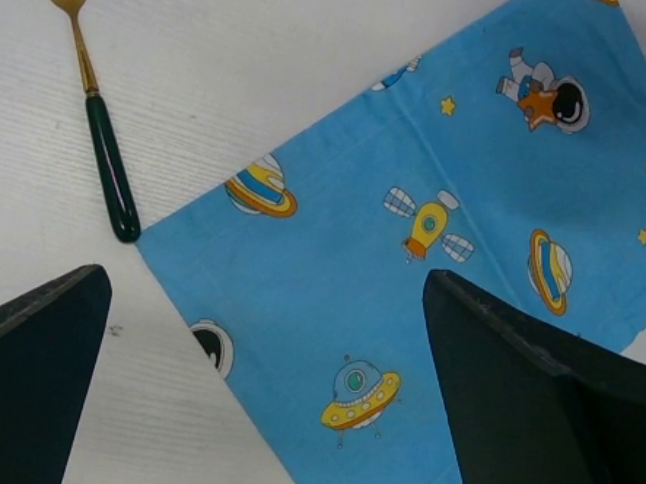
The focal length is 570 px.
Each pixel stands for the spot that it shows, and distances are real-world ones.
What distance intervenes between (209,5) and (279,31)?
0.045 m

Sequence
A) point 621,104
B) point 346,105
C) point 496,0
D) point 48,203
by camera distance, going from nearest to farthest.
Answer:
point 48,203, point 346,105, point 496,0, point 621,104

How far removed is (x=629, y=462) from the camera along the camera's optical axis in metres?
0.065

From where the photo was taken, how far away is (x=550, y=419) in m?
0.084

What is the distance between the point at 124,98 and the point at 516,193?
263 millimetres

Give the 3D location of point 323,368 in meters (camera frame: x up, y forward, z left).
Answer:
(-0.077, 0.353, 0.000)

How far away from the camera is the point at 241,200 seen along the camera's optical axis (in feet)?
1.104

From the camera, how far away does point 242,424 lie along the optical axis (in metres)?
0.337

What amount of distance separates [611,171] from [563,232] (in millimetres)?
63

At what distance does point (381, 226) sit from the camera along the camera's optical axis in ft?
1.196

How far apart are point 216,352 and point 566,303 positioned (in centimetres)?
24.6

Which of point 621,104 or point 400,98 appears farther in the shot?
point 621,104

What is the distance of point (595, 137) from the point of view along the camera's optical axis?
1.377ft

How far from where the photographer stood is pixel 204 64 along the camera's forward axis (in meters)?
0.330

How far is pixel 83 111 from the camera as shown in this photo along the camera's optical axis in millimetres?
308

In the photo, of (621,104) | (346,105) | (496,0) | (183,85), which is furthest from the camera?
(621,104)

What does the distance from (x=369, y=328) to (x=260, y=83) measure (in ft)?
0.544

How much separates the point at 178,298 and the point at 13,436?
0.749ft

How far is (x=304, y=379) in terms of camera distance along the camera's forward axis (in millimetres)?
349

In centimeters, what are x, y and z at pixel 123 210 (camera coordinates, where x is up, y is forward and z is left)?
(1.7, 30.9, 11.1)

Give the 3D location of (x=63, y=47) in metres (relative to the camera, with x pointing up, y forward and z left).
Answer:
(0.109, 0.305, 0.145)

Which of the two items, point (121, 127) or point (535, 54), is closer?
point (121, 127)

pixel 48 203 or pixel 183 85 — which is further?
pixel 183 85
